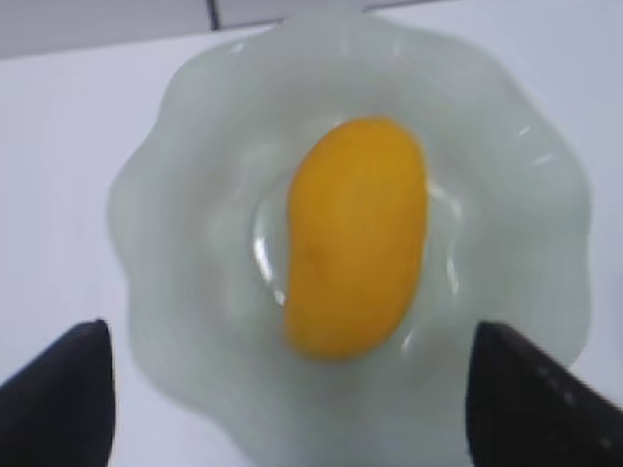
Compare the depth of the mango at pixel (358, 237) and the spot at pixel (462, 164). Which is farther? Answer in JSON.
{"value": "spot at pixel (462, 164)"}
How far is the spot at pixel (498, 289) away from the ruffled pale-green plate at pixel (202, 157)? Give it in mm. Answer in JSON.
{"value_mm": 155}
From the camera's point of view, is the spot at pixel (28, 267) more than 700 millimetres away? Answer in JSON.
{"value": false}
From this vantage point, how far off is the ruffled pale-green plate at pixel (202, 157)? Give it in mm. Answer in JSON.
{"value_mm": 325}
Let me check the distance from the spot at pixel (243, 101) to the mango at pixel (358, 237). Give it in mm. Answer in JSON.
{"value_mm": 86}
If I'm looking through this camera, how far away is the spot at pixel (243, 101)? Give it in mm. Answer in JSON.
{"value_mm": 325}
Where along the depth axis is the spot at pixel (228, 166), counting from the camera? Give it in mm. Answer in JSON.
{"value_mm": 345}
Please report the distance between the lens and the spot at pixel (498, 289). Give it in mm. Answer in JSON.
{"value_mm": 339}
